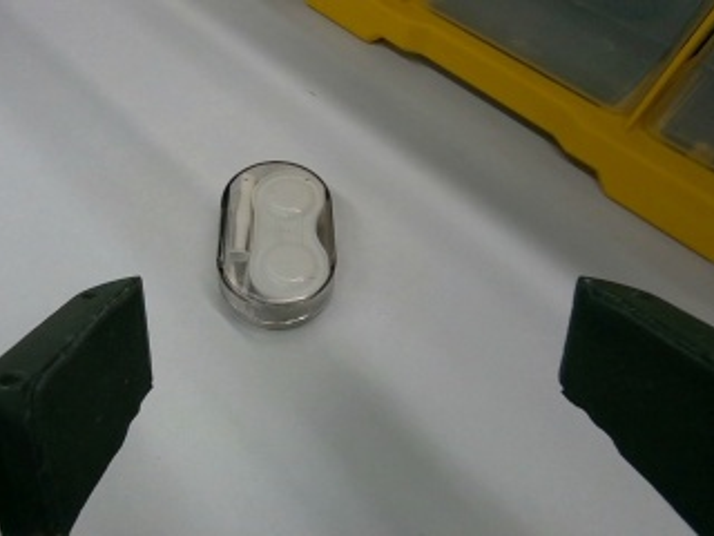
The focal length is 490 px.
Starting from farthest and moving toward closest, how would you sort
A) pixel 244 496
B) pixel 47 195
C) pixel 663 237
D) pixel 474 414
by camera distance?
pixel 663 237, pixel 47 195, pixel 474 414, pixel 244 496

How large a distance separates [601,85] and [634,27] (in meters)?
0.02

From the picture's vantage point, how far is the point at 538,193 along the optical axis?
0.21 m

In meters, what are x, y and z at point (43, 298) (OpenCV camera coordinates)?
(-0.110, 0.011, 0.160)

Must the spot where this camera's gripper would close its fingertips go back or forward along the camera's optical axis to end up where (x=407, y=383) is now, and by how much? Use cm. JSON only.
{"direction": "forward", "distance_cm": 4.9}

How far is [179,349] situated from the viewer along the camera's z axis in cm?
15.7

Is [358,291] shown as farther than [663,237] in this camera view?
No

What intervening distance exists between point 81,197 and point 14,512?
0.508 feet

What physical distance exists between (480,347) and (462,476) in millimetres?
44

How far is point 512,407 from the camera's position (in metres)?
0.16

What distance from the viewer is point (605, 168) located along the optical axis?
0.21 m

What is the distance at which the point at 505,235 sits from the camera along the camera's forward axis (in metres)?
0.20

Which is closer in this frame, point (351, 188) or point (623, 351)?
point (623, 351)

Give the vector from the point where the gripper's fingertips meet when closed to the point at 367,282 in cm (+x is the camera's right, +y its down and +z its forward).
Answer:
(0.5, -0.1, 6.8)

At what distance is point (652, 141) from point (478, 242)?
3.09 inches

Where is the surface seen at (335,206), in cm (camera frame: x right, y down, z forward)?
(-0.9, -2.5, 19.7)

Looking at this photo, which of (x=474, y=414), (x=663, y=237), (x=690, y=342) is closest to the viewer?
(x=690, y=342)

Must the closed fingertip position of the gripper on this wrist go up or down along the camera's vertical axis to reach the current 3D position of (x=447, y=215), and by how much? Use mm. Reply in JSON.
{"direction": "up", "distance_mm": 28}

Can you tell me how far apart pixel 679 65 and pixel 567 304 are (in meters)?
0.09

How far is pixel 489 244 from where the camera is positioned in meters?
0.20

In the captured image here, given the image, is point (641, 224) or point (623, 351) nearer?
point (623, 351)

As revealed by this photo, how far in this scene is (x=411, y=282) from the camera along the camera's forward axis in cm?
18.3

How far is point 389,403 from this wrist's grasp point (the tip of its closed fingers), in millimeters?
59

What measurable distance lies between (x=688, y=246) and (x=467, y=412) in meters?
0.12

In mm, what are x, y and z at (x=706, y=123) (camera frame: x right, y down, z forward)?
(126, -52, 188)

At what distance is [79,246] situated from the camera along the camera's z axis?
173 mm

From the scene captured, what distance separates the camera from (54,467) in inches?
2.37
